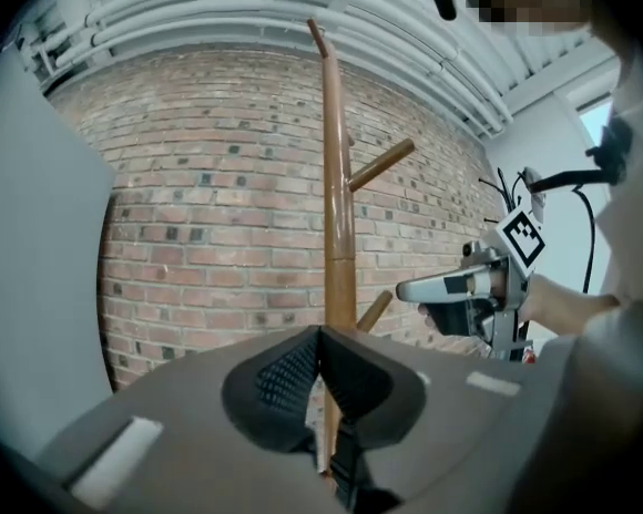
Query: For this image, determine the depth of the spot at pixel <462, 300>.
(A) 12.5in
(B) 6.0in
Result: (B)
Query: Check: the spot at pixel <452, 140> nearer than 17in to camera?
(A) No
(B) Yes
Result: (A)
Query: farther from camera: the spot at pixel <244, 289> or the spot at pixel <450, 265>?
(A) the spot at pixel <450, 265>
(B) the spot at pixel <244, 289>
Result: (A)
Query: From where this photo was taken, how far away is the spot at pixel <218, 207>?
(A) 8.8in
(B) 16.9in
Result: (B)
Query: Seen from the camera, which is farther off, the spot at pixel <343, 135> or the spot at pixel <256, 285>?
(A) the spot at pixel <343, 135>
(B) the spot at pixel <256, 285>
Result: (B)
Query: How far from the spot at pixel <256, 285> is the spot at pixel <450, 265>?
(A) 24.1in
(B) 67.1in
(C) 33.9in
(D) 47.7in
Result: (C)
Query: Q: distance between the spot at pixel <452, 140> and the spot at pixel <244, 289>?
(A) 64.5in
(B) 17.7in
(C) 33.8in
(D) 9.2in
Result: (A)
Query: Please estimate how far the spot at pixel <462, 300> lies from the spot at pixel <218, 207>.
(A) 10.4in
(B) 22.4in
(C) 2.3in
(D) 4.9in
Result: (B)
